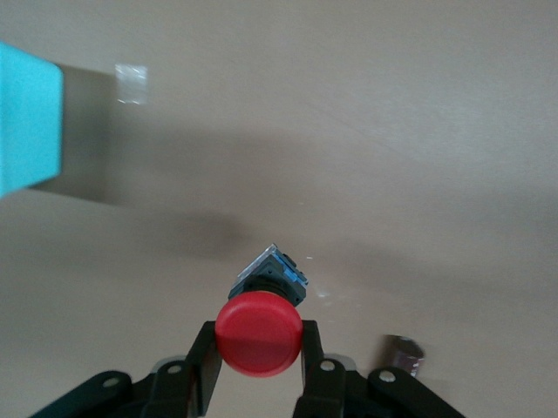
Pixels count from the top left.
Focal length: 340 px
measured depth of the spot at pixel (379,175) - 0.290 m
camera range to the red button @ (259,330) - 0.143 m
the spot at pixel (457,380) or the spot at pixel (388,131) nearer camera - The spot at pixel (388,131)
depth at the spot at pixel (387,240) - 0.303 m
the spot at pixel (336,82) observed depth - 0.273 m
